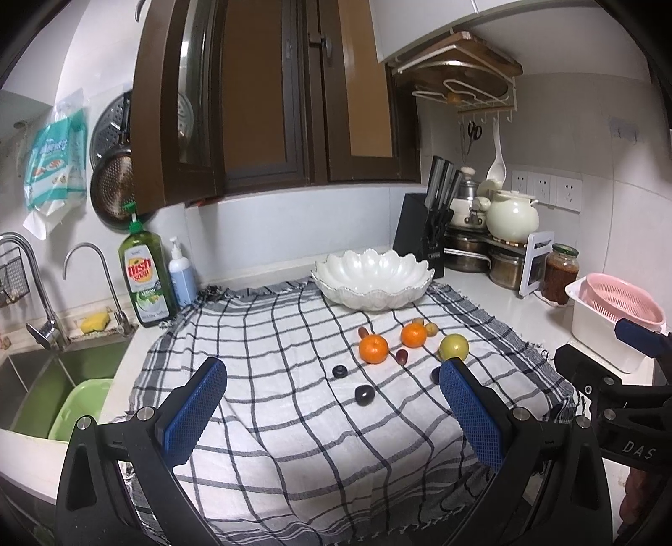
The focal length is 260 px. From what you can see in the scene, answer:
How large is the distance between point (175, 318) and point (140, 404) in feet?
0.94

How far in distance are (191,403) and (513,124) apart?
96.5 centimetres

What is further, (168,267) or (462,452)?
(168,267)

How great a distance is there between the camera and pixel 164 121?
0.27 m

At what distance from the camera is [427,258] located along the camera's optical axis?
66.2 centimetres

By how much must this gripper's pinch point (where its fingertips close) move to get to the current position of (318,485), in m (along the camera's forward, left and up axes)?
(0.079, 0.015, -0.172)

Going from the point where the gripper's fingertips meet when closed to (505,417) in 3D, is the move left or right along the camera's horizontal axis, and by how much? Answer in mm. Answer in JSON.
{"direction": "right", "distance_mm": 56}

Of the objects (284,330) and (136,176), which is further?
(284,330)

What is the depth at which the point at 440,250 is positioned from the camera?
0.68 meters

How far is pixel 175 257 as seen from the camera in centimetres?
54.2

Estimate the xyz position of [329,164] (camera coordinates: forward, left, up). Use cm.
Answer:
(72.4, 1.2, 36.8)

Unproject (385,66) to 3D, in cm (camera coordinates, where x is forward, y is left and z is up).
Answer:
(66.5, -18.8, 78.5)

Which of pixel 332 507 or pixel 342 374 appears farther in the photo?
pixel 342 374

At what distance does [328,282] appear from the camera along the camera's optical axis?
25.47 inches

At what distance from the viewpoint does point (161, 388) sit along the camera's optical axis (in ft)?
1.10

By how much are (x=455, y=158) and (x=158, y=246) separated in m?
0.95

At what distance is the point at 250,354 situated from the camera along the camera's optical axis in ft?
1.41

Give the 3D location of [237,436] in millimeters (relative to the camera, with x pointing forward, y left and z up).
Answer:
(265, 119, -187)

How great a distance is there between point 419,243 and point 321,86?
1.849 ft

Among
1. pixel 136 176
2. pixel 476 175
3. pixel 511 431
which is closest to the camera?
pixel 511 431

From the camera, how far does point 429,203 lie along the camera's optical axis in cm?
58.9

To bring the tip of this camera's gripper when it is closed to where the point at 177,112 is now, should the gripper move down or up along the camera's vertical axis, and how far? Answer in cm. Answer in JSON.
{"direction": "up", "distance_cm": 33.3}

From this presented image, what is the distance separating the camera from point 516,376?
0.31 meters

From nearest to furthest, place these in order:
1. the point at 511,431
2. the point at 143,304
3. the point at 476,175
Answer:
the point at 511,431 → the point at 143,304 → the point at 476,175

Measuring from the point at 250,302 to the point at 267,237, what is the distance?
0.604ft

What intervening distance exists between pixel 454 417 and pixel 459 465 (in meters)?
0.08

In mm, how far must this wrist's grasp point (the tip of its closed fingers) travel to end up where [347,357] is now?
297
